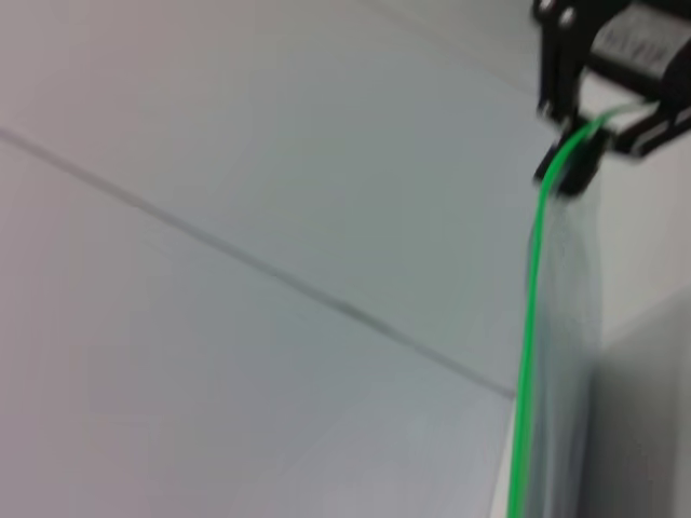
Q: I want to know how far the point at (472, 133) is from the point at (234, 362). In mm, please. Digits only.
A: 358
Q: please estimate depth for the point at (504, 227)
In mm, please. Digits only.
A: 636
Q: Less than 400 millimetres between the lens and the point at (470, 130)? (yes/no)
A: No
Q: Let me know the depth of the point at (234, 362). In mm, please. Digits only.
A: 472
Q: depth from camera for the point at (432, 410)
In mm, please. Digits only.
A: 522
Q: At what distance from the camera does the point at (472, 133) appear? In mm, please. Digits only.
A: 676
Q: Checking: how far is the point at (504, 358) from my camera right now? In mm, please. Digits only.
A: 571
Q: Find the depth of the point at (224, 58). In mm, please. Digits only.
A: 581
